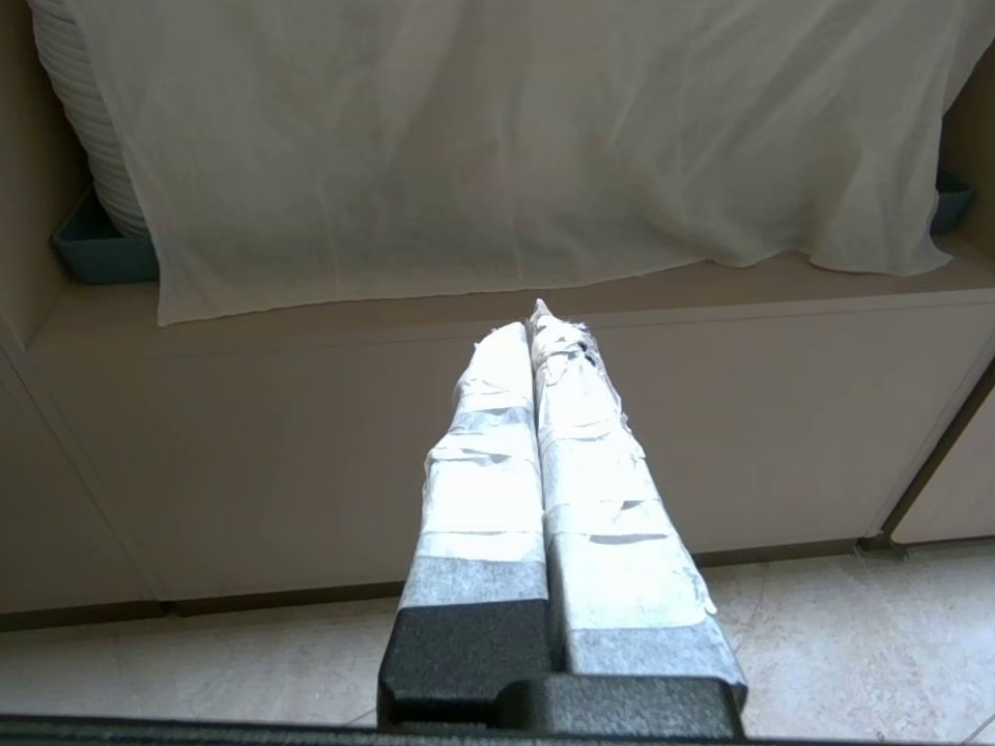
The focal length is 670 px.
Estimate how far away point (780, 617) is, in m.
0.729
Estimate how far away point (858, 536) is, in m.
0.752
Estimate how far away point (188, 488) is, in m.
0.605
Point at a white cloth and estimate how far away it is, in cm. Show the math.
Location: (392, 148)
Edge pixels: (126, 162), (935, 162)
Size in pixels = 935 - 126 = 809 px
True size ≈ 62.1 cm
Depth = focal length × true size / size in pixels = 670 × 62.1 / 809 = 51.4 cm
